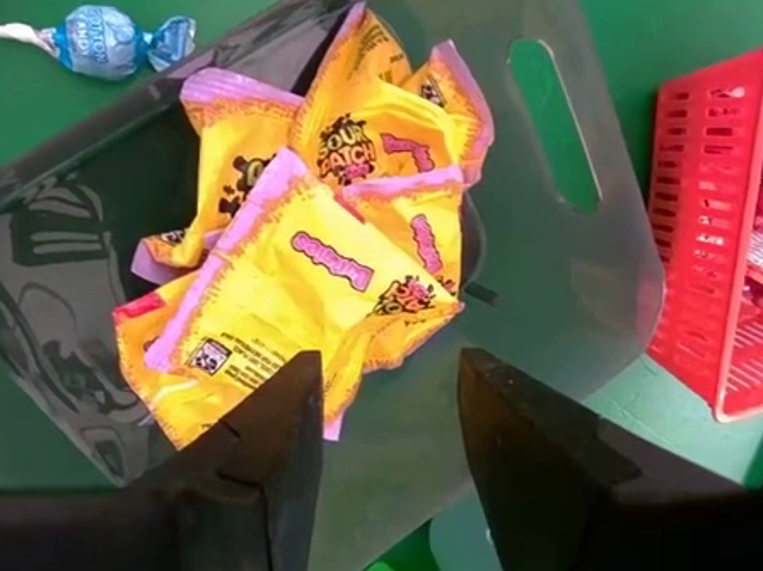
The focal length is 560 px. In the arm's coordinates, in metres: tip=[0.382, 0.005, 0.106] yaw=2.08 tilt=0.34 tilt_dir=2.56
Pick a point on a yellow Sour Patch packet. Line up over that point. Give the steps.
Yellow Sour Patch packet: pixel (241, 111)
Where the gripper would land: (315, 316)
Error right in the picture ≈ -0.016 m
Error up in the picture ≈ 0.058 m
Picture right, in the arm's axes = (cos(yaw), sin(yaw)) = (cos(2.08), sin(2.08)) = (-0.487, 0.873)
Picture up, in the arm's axes = (-sin(yaw), cos(yaw)) = (-0.873, -0.487)
Move = error right × picture right + error up × picture up = -0.016 × (-0.487, 0.873) + 0.058 × (-0.873, -0.487) = (-0.043, -0.042) m
New position = tip + move = (0.382, 0.005) + (-0.043, -0.042) = (0.339, -0.037) m
Length of the move = √((-0.043)² + (-0.042)²) = 0.060 m
Already lined up (within 0.02 m)? 0.060 ≥ 0.02, so no
